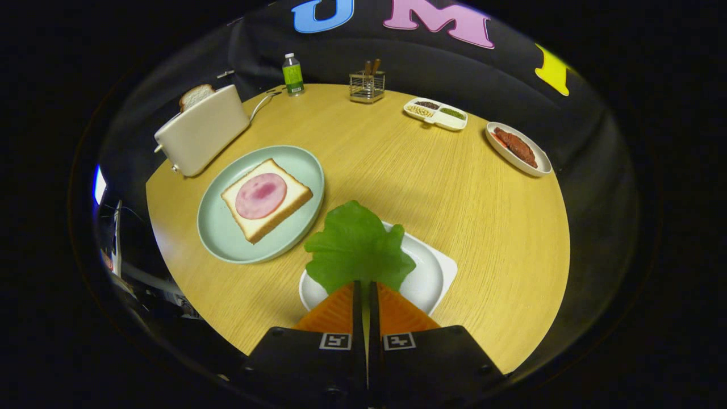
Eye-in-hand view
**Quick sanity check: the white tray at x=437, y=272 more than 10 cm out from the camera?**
Yes.

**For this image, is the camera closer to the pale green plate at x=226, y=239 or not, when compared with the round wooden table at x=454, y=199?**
Yes.

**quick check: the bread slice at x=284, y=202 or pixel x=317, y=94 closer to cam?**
The bread slice at x=284, y=202.

